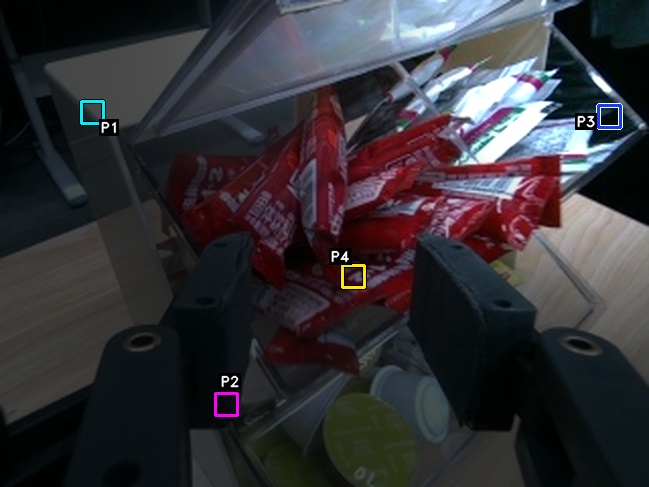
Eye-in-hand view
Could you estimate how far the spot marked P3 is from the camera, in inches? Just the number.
10.4
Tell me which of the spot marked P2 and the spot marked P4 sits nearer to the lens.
spot marked P2
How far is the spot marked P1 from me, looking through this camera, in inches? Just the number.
5.0
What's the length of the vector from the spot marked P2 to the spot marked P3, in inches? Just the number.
11.0
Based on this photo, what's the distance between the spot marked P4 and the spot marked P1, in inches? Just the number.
3.7
